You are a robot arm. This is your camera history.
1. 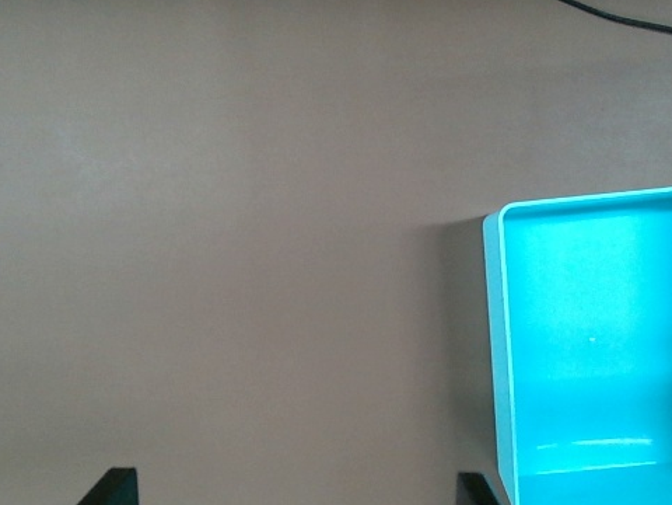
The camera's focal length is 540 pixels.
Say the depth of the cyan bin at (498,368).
550 mm.

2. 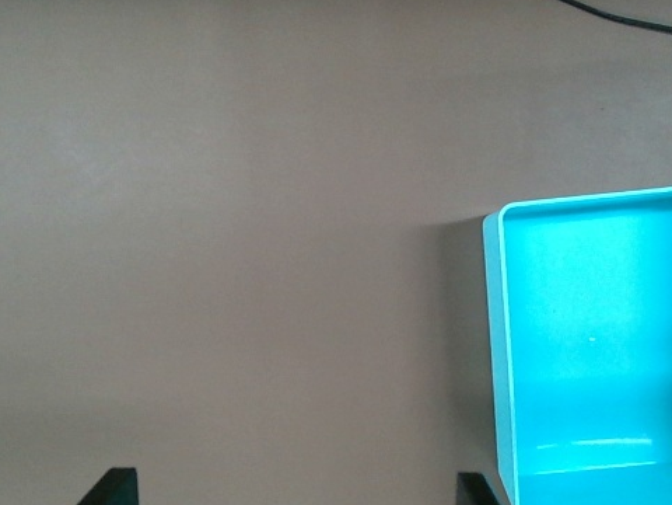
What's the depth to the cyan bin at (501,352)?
535 mm.

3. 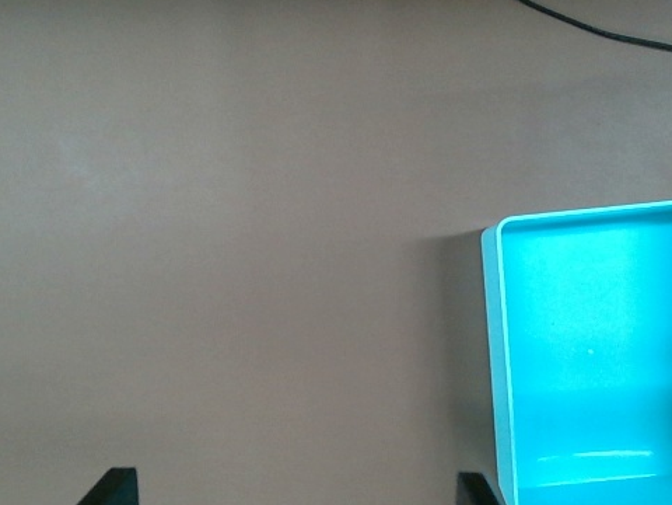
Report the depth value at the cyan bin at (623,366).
594 mm.

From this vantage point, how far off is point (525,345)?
595 mm.

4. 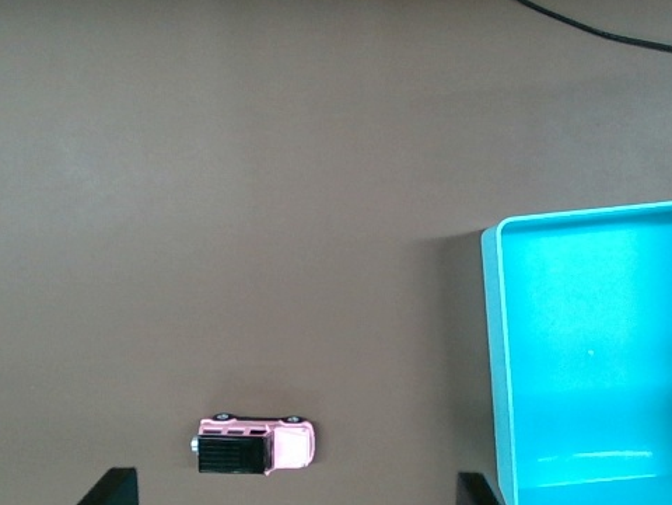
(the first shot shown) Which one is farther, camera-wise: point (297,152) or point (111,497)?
Point (297,152).

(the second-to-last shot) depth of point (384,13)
582 mm.

